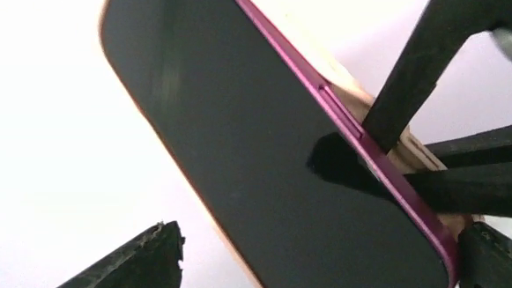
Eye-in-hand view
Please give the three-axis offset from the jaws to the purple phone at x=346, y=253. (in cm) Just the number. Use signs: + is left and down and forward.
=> [-0.8, 1.2, 0.8]
